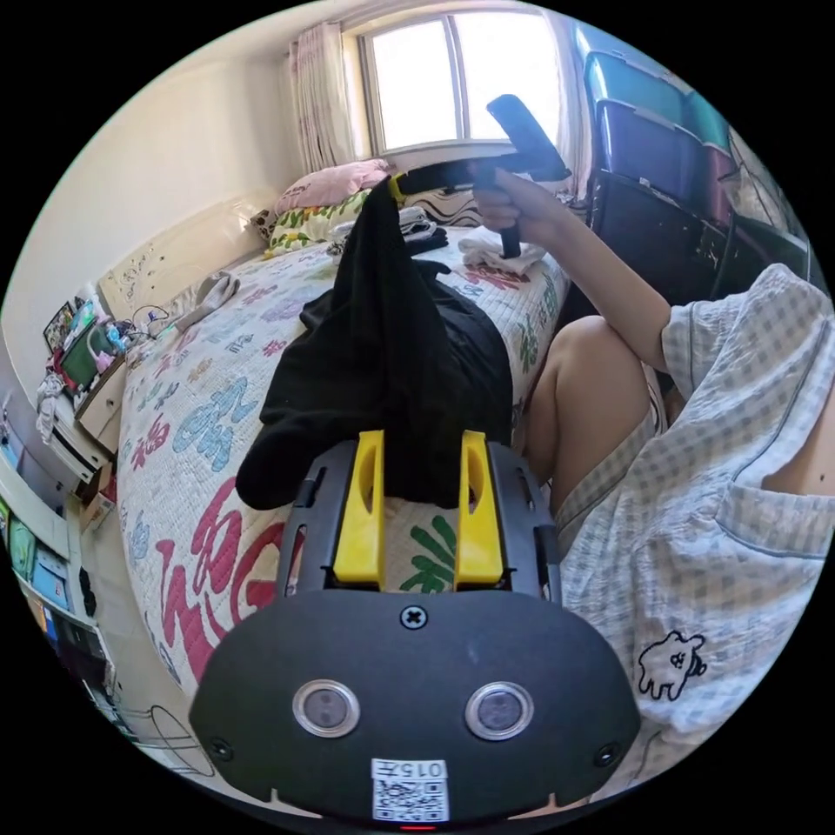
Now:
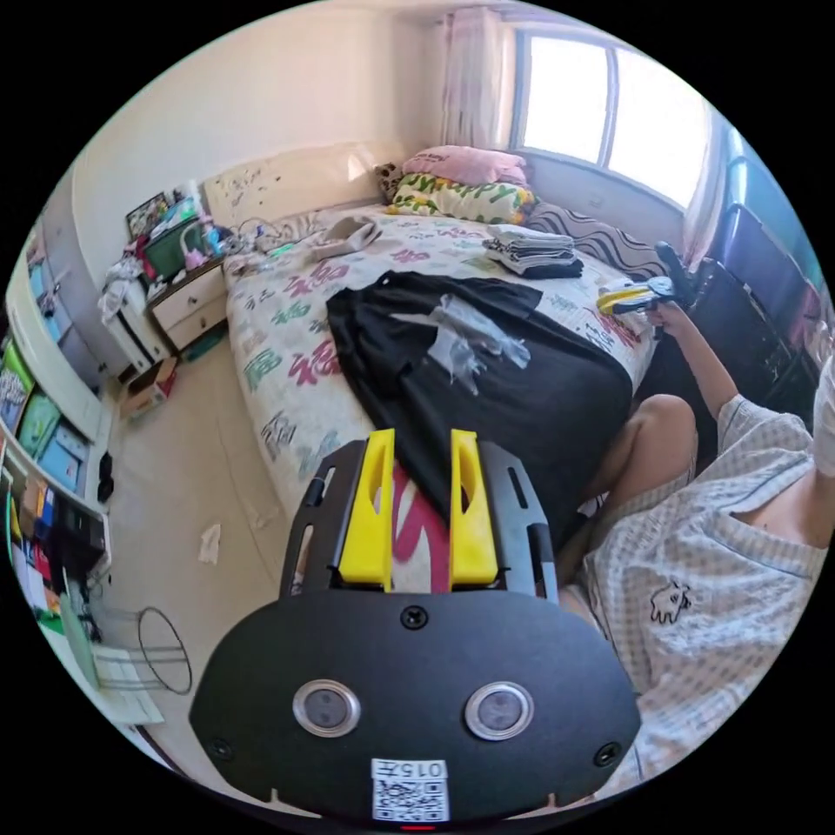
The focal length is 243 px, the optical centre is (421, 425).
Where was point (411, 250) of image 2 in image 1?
[263, 288]
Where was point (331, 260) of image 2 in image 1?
[192, 327]
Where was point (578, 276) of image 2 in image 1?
[444, 244]
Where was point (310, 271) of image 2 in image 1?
[176, 345]
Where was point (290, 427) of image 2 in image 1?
[126, 516]
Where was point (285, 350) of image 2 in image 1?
[136, 437]
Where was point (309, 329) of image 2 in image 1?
[154, 408]
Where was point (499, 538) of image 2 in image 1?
on the gripper
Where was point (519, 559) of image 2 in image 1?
on the gripper
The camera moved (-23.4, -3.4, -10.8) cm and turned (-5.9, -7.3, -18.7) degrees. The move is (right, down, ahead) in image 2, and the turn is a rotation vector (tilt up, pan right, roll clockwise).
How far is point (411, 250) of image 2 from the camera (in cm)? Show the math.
Match in image 1: (263, 288)
Lens distortion: too large to triangulate
Depth by eye: about 74.8 cm
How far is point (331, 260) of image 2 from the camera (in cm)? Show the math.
Match in image 1: (192, 327)
Lens distortion: too large to triangulate
Depth by eye: about 72.3 cm
